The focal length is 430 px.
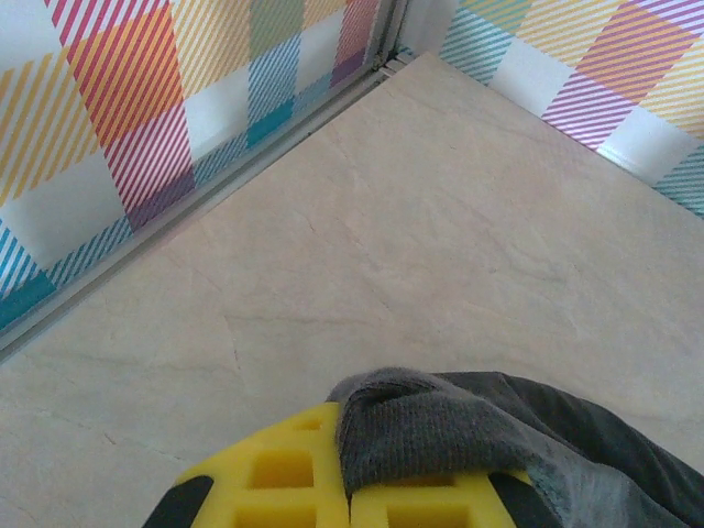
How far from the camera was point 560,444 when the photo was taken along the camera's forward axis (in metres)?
0.318

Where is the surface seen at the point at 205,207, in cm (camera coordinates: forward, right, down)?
(44.4, -14.5, -6.0)

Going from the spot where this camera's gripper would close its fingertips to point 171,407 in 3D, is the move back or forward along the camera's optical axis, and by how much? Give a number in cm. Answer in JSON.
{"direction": "forward", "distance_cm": 23.2}

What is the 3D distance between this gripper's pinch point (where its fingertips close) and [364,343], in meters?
0.290

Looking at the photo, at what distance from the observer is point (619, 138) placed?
56.2 cm

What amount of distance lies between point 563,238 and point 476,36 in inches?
11.98

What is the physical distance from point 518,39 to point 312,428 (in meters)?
0.622

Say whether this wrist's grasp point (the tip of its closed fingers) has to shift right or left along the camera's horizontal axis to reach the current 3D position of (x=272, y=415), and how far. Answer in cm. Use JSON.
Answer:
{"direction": "left", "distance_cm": 5.8}

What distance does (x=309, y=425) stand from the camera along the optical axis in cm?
8.0

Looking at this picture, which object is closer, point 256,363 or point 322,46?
point 256,363

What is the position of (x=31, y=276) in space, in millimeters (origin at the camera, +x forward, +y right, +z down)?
(362, -266, 9)

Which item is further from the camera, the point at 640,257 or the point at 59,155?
the point at 640,257

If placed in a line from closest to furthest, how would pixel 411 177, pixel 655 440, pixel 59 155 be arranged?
pixel 59 155 → pixel 655 440 → pixel 411 177

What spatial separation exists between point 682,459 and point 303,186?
435 millimetres

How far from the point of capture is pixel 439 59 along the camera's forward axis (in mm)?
633

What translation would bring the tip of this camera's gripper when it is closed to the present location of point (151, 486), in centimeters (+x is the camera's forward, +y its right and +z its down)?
(20.4, -13.6, 11.8)

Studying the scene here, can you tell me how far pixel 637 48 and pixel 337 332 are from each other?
1.555 ft

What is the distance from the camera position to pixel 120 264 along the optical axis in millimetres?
419

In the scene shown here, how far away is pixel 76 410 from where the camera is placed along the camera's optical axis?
0.312m

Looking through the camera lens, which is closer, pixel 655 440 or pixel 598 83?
pixel 655 440

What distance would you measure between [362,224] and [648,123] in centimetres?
39.4

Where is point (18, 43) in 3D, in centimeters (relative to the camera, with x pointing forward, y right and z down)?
(25.1, -19.2, -13.0)

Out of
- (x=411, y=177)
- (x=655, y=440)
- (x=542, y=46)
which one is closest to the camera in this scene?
(x=655, y=440)

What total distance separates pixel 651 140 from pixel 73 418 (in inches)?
26.96

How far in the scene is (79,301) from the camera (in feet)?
1.243

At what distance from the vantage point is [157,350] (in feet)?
1.131

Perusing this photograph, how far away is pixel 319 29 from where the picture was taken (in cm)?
50.8
